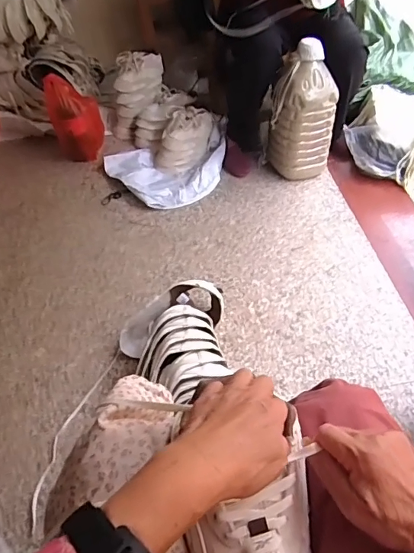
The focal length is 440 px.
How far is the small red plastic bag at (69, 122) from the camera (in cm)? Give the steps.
Endpoints: (54, 74), (81, 162)
Physical span ~ 30.4 cm
Span in the image = sqrt((81 - 54)**2 + (162 - 74)**2) = 92 px
Distance = focal length * physical span / span in the image = 440 * 30.4 / 92 = 145.4 cm
